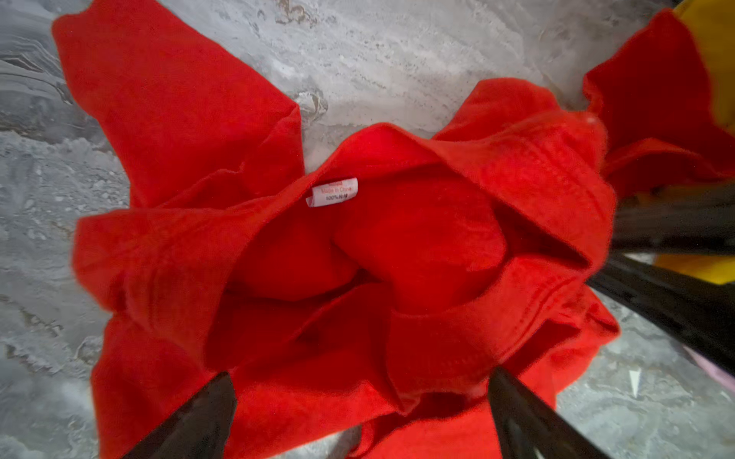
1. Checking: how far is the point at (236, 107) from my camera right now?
0.164 metres.
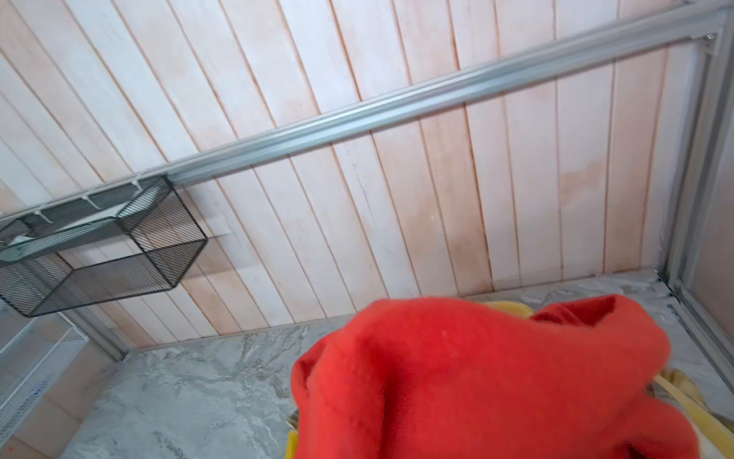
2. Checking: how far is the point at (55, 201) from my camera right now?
0.652 metres.
